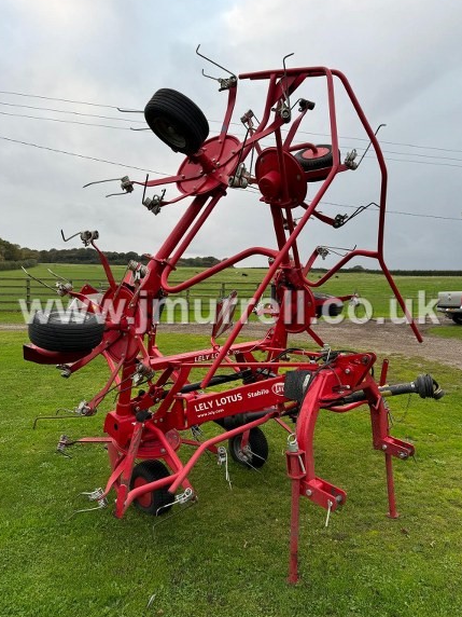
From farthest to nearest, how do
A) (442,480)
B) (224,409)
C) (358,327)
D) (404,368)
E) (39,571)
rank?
(358,327)
(404,368)
(442,480)
(224,409)
(39,571)

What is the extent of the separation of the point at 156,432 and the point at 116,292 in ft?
4.40

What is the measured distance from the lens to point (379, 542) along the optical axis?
386cm

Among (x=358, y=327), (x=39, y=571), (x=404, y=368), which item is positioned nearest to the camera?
(x=39, y=571)

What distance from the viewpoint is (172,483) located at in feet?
11.7

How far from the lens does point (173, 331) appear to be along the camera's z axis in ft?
54.0

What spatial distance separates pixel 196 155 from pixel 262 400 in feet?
7.43

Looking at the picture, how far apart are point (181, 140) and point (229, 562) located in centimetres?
342

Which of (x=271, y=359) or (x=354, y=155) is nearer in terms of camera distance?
(x=354, y=155)

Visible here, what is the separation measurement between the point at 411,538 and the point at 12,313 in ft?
68.8

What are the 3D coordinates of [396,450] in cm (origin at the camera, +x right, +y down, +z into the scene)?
(144, 123, 404)

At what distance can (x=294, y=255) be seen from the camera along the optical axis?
4.83 meters

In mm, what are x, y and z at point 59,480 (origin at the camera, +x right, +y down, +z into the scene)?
(-1822, 1827, 4943)

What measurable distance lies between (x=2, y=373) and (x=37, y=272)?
86.1ft

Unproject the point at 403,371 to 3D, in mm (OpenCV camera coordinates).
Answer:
(3794, 1386, 10251)

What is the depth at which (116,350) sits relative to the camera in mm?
4392

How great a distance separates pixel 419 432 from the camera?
634 cm

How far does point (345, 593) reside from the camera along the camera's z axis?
3250mm

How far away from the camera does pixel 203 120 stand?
3820mm

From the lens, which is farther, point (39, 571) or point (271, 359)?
point (271, 359)

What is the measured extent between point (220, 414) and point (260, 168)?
2.40 metres

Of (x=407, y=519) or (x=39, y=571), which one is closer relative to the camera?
(x=39, y=571)

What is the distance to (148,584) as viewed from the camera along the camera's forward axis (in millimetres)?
3341
